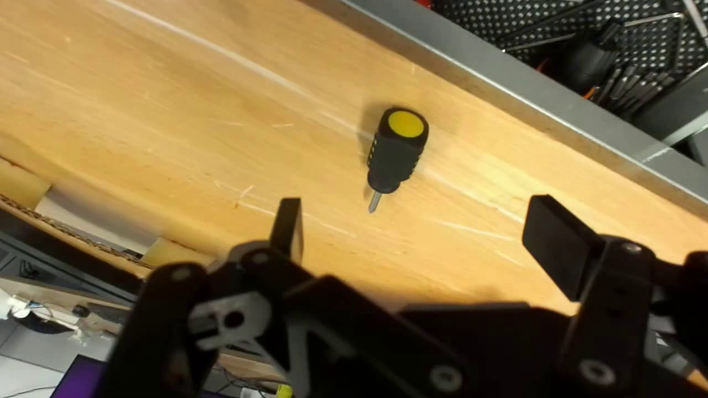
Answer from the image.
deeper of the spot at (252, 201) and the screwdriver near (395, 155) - The spot at (252, 201)
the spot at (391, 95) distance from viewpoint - 9.6 inches
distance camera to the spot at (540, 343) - 3.3 inches
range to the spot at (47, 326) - 90.0 inches
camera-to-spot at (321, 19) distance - 8.5 inches
